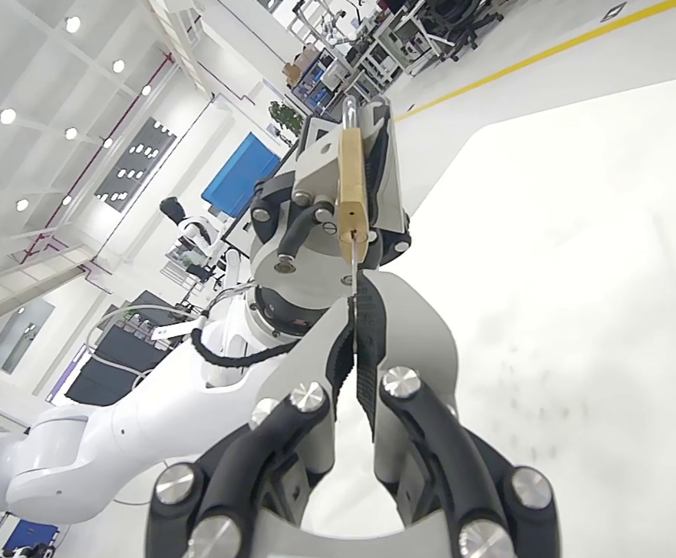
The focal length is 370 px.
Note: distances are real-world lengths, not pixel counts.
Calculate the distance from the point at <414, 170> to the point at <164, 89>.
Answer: Looks like 529.3 cm.
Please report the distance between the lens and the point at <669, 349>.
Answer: About 21.8 cm from the camera.
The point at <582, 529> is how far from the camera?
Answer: That's 19.8 cm.
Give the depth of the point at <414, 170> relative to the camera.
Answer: About 330.3 cm from the camera.
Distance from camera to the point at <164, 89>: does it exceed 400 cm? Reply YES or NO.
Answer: YES
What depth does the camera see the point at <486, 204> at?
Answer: 50.3 cm, roughly.
